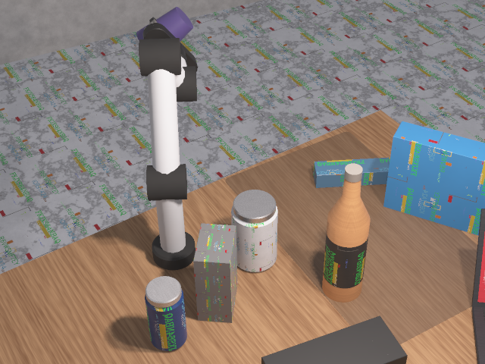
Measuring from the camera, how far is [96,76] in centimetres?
371.3

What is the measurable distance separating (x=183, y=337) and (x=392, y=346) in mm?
369

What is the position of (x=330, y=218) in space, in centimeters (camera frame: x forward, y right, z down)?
(143.3, 15.7, 6.4)

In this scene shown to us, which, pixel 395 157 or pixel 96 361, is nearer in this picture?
pixel 96 361

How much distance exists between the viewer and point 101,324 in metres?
1.507

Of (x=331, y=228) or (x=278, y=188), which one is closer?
(x=331, y=228)

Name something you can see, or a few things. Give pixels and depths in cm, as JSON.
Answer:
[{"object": "box", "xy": [216, 272], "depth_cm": 141.7}]

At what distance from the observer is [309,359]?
53.77 inches

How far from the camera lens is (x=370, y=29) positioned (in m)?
3.995

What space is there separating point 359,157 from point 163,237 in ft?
1.764

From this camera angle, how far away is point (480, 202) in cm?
161.2

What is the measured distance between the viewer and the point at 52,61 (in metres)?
3.819

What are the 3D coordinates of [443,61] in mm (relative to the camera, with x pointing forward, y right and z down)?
(3768, 938, -560)

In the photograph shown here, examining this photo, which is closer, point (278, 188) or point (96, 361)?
point (96, 361)

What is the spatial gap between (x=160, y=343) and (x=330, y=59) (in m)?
2.568

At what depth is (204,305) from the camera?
147.9cm

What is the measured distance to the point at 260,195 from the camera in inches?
60.94

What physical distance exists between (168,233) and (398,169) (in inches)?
19.19
